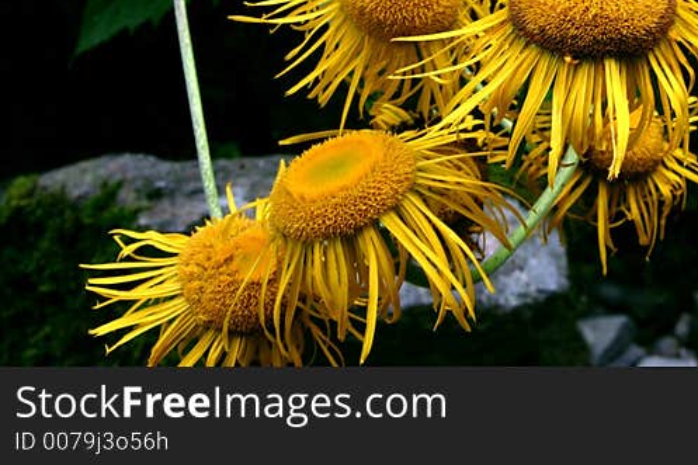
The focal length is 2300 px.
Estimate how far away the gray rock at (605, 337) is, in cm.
80.1
